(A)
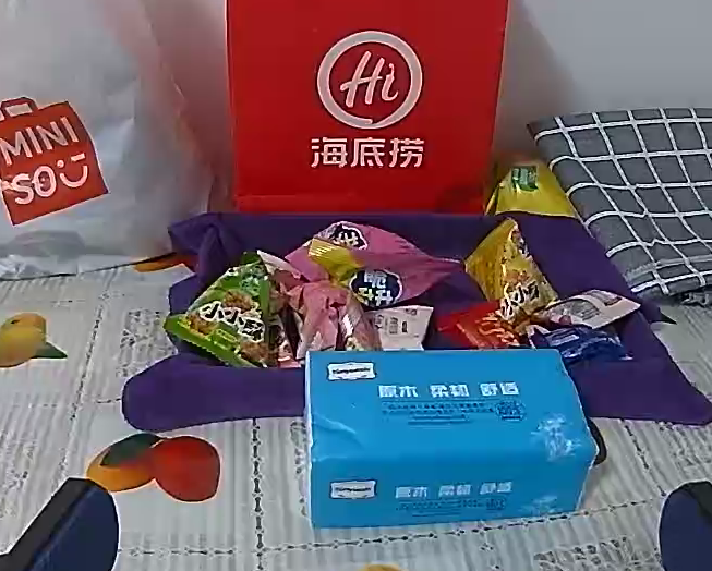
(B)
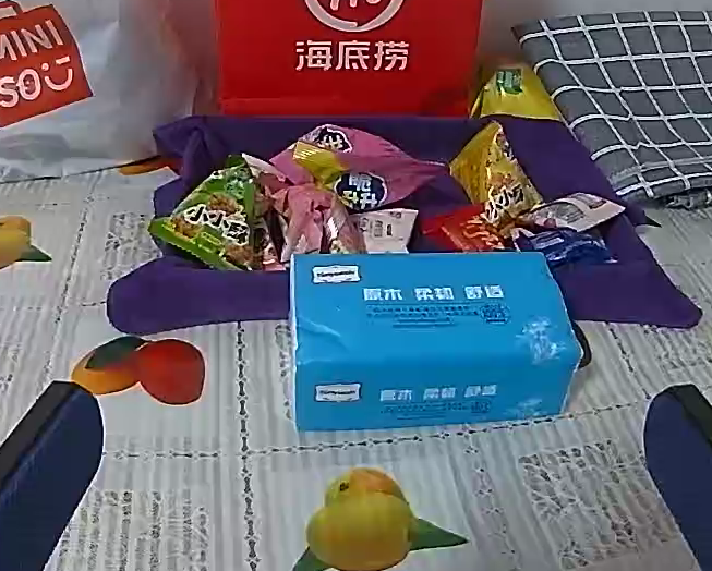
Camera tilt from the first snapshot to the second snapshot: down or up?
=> down
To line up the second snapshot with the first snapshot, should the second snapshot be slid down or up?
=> down
